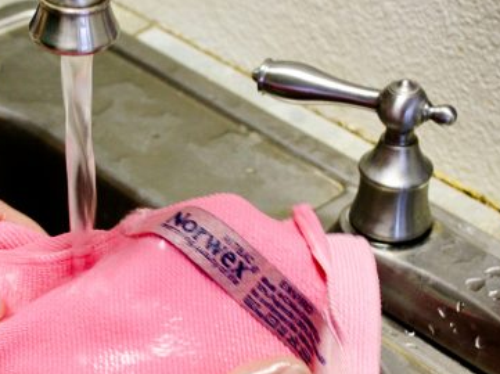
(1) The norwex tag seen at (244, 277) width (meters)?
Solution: About 0.020 m, judging by the image.
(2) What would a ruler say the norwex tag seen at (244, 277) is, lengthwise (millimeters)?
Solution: 91 mm or so.
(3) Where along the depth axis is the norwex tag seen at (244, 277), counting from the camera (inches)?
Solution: Roughly 24.3 in from the viewpoint.
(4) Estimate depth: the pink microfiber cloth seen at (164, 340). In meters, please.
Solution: I'd estimate 0.603 m.
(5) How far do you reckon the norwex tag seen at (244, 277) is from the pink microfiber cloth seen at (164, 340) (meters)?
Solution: I get 0.043 m.
